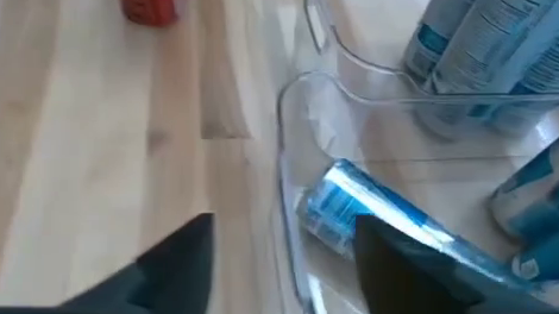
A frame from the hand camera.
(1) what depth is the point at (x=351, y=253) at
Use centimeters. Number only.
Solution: 25.4
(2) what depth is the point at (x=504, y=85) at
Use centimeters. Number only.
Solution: 29.9
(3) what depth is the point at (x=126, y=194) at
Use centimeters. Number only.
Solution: 27.5
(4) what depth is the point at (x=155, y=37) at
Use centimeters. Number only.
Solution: 37.9
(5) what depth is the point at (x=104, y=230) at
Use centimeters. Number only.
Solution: 25.6
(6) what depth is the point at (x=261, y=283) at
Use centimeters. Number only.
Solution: 25.2
